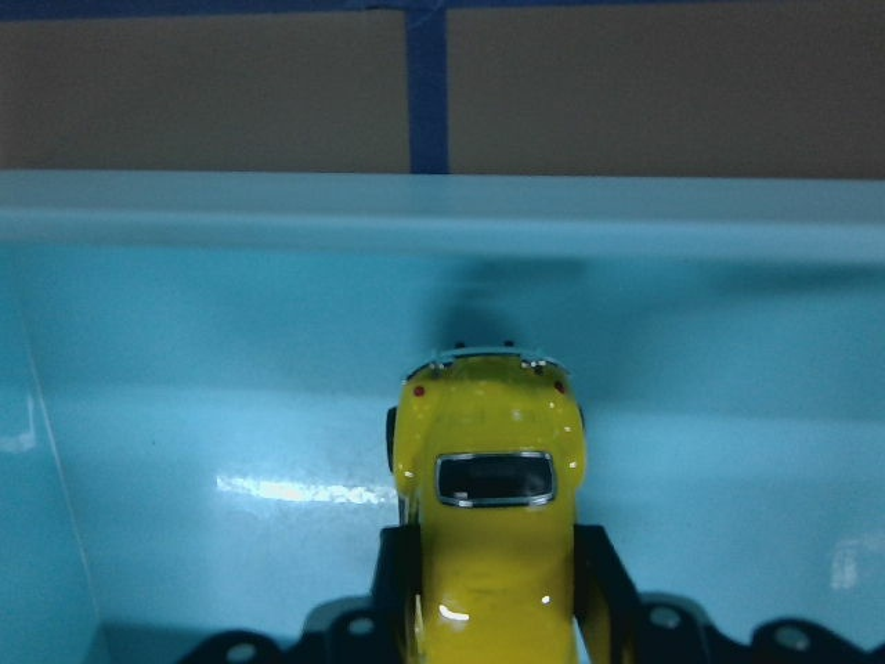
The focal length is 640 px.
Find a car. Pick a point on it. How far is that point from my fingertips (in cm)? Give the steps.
Where the fingertips would meet: pixel (494, 568), depth ≈ 16.0 cm
Car: pixel (487, 448), depth ≈ 14.2 cm
Forward = object depth - fingertip depth = 14.2 - 16.0 = -1.8 cm
Right of the fingertips ≈ -0.3 cm
Down from the fingertips ≈ -3.3 cm
Total distance = √(forward² + right² + down²) = √((-1.8)² + (-0.3)² + (-3.3)²) = 3.8 cm
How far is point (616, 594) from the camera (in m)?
0.12
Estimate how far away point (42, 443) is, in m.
0.20
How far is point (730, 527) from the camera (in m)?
0.19
